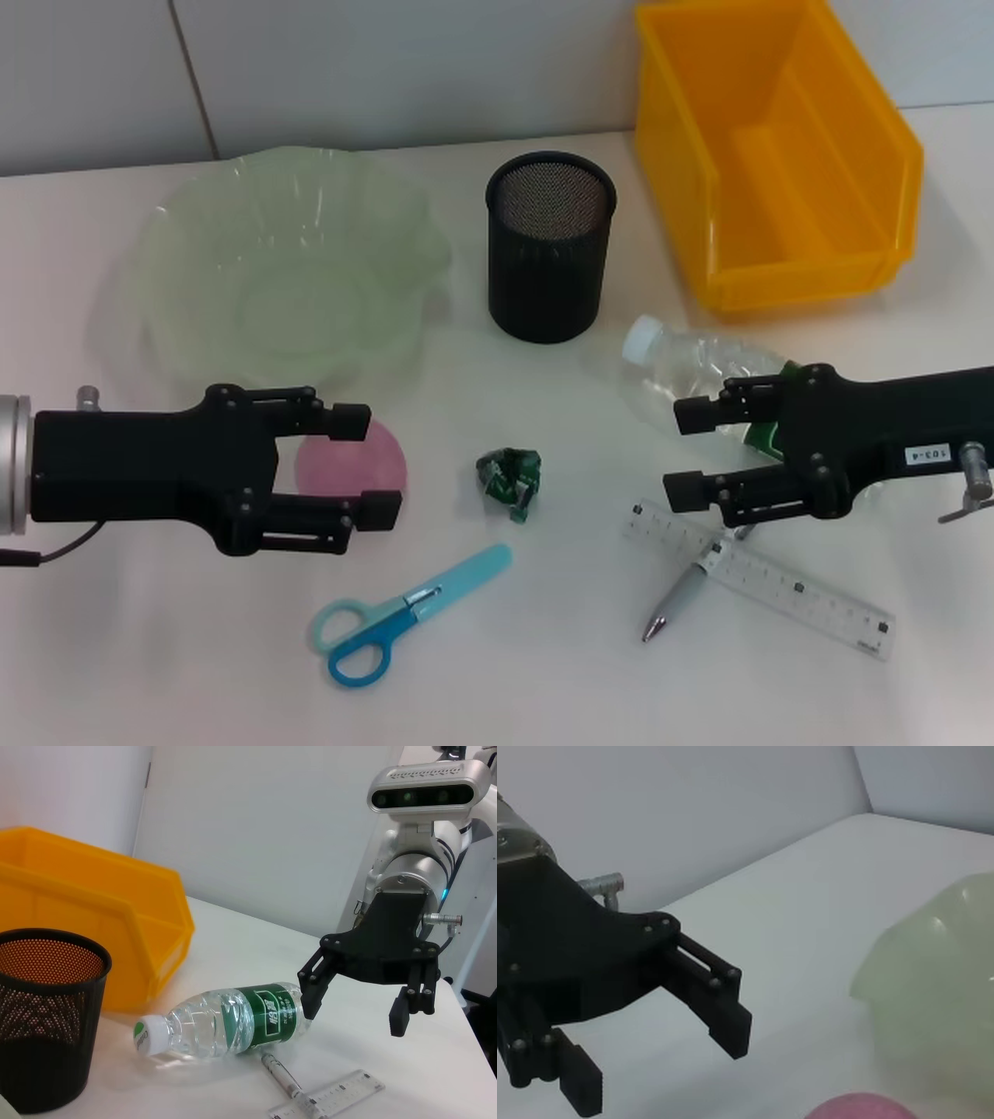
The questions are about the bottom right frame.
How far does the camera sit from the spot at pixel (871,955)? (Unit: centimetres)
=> Approx. 49.6 centimetres.
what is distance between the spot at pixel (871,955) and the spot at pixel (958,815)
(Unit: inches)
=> Approx. 14.0 inches.
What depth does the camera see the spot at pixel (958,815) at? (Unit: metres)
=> Approx. 0.807 metres.
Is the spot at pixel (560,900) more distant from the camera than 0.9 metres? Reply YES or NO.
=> NO.
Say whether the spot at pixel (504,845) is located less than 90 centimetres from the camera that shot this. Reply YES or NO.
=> YES.
